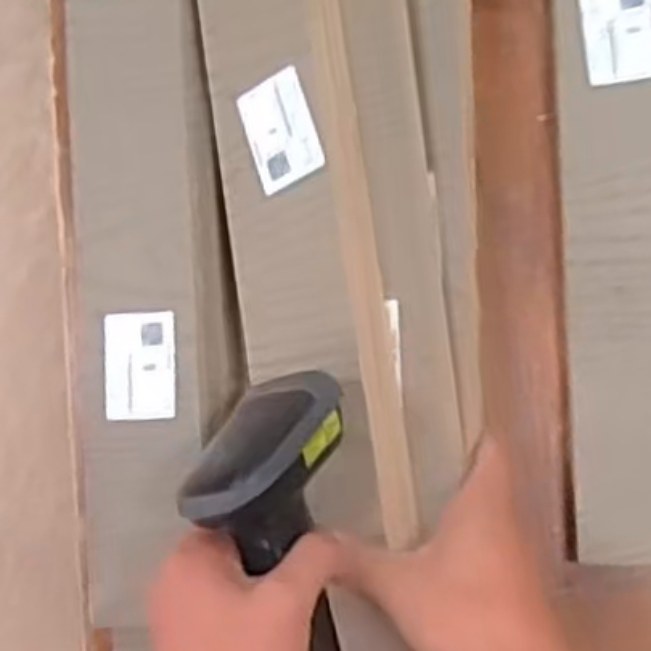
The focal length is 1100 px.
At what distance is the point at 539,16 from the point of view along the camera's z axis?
66.1 cm

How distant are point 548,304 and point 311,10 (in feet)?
0.694

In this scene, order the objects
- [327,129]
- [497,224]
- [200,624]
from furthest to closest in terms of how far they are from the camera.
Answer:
[497,224]
[327,129]
[200,624]

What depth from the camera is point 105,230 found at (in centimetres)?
63.0

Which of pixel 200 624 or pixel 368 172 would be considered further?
pixel 368 172

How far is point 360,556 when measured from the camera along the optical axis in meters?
0.528

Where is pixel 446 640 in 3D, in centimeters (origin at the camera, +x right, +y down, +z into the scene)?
(5.4, 14.3, 50.5)

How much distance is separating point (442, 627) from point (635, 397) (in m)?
0.184

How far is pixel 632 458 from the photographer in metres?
0.611

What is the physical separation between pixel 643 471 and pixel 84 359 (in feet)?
1.029

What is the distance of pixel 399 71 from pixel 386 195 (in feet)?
0.230

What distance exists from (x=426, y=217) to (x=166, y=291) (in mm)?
151

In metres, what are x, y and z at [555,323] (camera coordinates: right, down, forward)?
(0.129, 0.000, 0.642)

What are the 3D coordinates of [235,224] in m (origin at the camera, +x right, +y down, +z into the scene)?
(-0.051, -0.057, 0.618)

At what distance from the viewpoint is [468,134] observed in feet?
2.046

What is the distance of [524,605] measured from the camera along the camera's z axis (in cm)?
50.9

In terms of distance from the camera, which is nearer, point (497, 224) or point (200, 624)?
point (200, 624)

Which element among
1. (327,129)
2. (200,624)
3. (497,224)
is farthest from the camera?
(497,224)

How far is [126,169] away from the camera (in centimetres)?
63.3

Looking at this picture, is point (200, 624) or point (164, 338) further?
point (164, 338)

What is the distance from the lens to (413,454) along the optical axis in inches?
23.36

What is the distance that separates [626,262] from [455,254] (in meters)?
0.095

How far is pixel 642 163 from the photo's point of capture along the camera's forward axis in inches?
24.93
